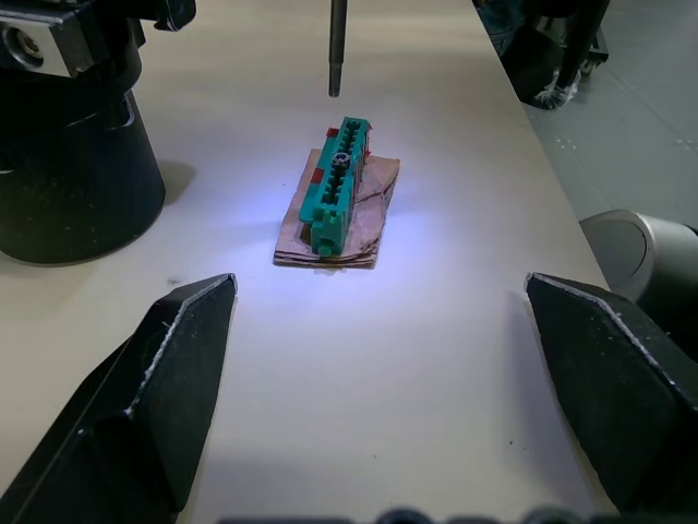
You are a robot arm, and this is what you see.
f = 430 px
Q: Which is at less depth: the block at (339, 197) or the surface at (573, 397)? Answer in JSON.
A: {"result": "surface at (573, 397)"}
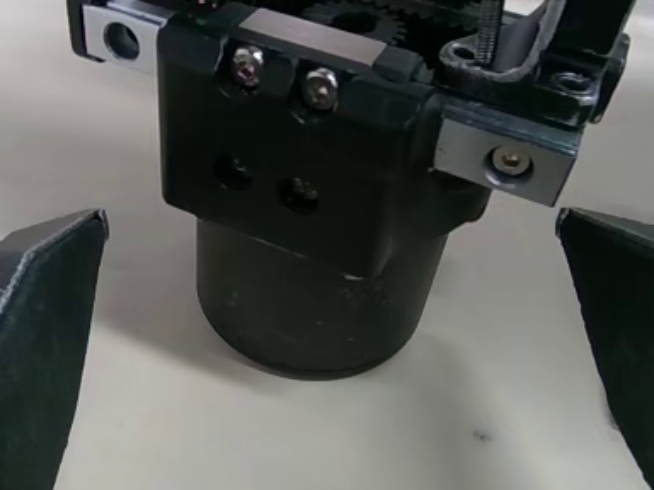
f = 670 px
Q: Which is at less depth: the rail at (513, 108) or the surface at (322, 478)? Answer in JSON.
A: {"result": "rail at (513, 108)"}
